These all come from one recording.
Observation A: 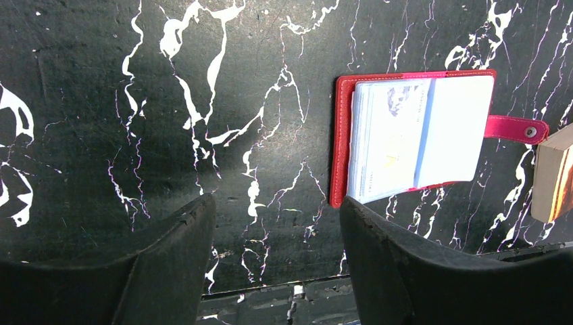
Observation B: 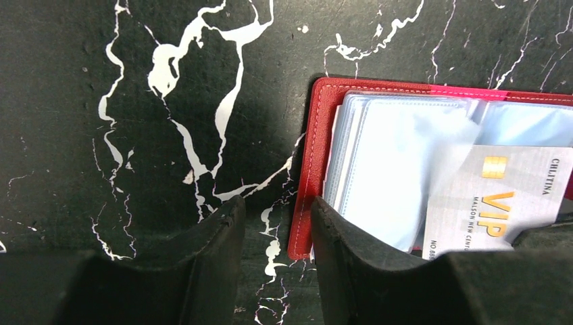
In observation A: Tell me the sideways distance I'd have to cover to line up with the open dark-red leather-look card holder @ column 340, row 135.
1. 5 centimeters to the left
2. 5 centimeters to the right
2. 5 centimeters to the right

